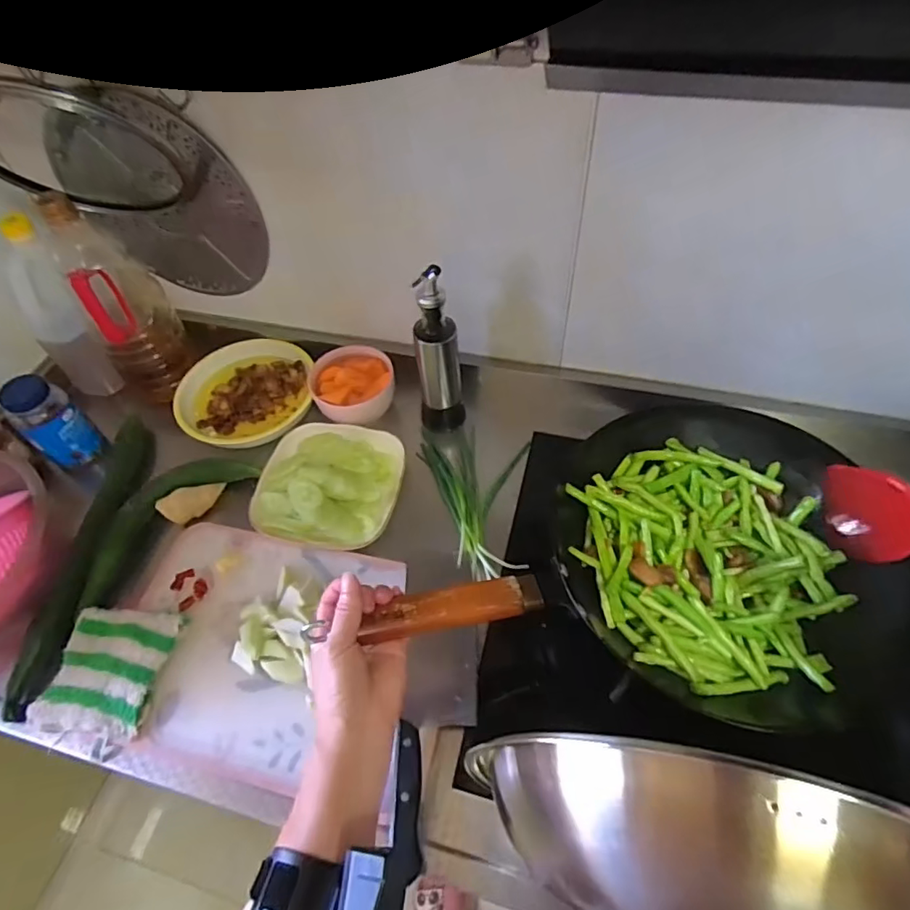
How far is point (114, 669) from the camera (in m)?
0.553
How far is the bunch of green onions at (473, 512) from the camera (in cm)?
68.8
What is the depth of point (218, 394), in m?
0.768
